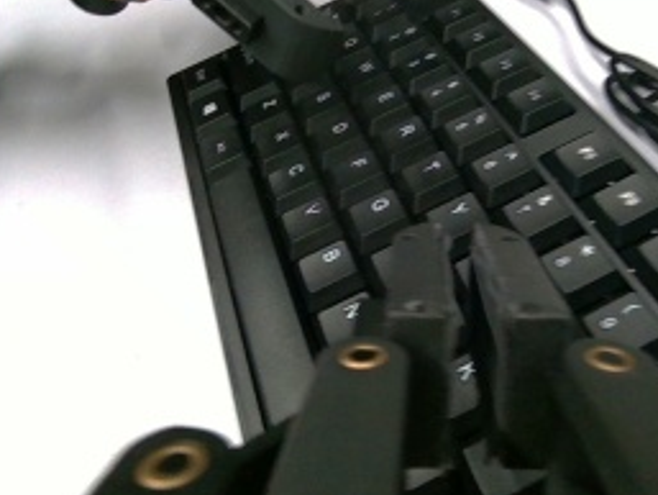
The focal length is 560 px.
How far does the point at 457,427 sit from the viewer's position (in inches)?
4.21

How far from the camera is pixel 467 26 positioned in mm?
198

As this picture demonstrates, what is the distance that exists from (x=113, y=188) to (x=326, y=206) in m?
0.108

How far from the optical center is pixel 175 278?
0.649 ft

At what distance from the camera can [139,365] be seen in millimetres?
182

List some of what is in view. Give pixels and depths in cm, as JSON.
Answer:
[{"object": "keys", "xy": [369, 160], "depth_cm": 17.4}]

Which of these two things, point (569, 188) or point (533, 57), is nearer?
point (569, 188)

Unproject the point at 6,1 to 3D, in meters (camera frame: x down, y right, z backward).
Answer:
(-0.157, -0.203, -0.374)

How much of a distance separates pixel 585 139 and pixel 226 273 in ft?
0.371

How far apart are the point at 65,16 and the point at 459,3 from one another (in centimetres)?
24.4

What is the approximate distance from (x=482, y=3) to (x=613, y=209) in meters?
0.110

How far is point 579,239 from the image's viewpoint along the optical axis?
0.135 meters

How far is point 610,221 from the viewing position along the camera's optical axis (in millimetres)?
134

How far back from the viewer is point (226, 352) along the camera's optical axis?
16.1 centimetres

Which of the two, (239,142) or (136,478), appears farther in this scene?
(239,142)

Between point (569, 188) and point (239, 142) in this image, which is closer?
point (569, 188)

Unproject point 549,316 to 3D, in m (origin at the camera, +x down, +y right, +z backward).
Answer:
(0.009, 0.028, -0.069)

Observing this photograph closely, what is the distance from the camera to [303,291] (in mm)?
159
